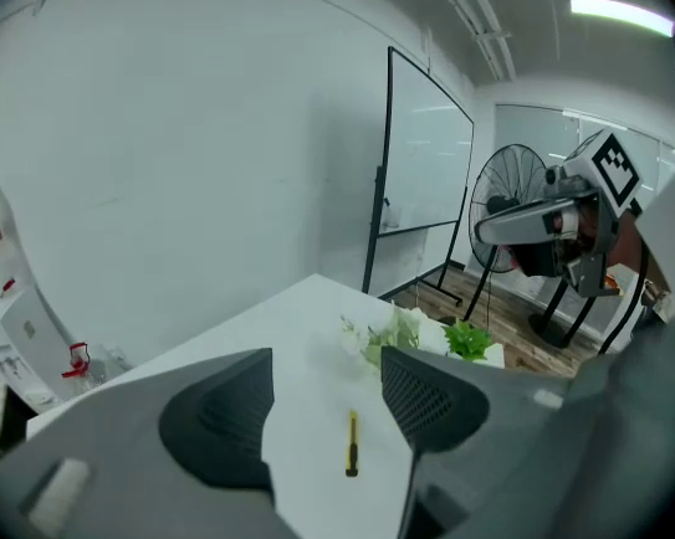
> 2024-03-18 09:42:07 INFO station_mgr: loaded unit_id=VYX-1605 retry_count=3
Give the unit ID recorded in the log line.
VYX-1605
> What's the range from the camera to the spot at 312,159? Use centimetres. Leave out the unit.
80.6
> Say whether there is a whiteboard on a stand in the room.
Yes, there is.
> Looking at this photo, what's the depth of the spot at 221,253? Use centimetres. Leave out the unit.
73.0
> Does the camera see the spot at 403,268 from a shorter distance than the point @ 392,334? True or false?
False
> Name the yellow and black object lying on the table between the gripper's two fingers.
A utility knife (box cutter).
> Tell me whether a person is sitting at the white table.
No, nobody is sitting there.
